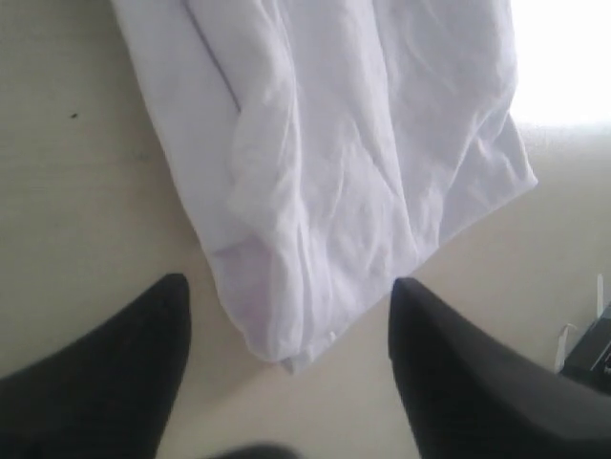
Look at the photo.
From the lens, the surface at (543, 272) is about 17.0 inches away.
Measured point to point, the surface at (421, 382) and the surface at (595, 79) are 19.1 inches apart.
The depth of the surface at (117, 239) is 6.7 inches.
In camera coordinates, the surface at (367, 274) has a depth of 8.4 inches.
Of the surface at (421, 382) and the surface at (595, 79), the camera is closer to the surface at (421, 382).
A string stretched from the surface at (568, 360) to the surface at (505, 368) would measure 20.2 inches.
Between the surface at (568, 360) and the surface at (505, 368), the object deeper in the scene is the surface at (568, 360).
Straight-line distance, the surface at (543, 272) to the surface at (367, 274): 11.4 inches.
